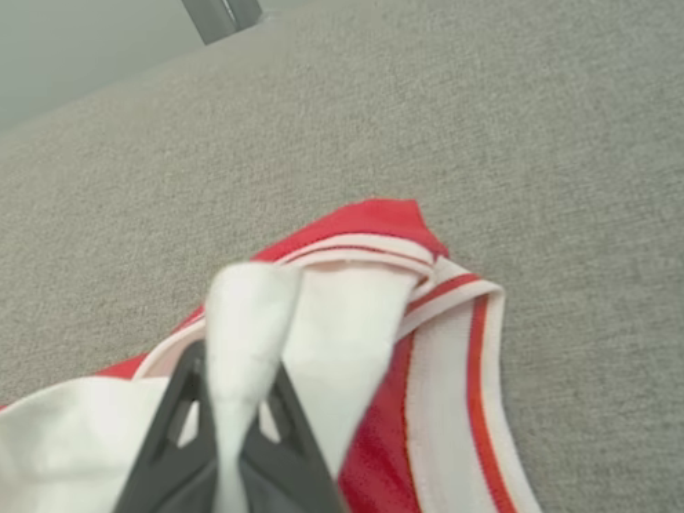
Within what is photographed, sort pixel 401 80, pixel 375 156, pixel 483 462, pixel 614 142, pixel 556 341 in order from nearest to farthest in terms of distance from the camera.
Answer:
pixel 483 462 < pixel 556 341 < pixel 614 142 < pixel 375 156 < pixel 401 80

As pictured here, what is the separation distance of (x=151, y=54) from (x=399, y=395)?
669 millimetres

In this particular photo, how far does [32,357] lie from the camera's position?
23.8cm

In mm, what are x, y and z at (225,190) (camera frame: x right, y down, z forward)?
(-46, -26, 272)

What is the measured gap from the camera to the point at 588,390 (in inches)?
6.67

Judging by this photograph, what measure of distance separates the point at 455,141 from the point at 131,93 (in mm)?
233

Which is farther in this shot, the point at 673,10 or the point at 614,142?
the point at 673,10

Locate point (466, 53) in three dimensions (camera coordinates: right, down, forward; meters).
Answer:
(0.047, -0.078, 0.284)

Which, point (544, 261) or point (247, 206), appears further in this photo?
point (247, 206)

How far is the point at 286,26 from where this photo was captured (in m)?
0.387

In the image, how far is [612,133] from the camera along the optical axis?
8.87 inches

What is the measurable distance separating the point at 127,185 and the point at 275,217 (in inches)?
3.67

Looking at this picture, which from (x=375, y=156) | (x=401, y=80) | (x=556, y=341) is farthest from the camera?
(x=401, y=80)

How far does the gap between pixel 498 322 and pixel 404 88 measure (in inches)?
5.01

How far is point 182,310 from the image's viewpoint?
229 mm

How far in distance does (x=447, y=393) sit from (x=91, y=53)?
0.699 meters

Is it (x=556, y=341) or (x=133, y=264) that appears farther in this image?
(x=133, y=264)

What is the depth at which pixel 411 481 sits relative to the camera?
0.156 meters

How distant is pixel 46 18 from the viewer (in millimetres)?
714

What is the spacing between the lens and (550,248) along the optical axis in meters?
0.201

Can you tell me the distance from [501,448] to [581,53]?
158 mm

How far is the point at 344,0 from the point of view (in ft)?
1.271

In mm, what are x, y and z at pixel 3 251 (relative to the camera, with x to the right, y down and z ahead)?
(-160, -3, 302)
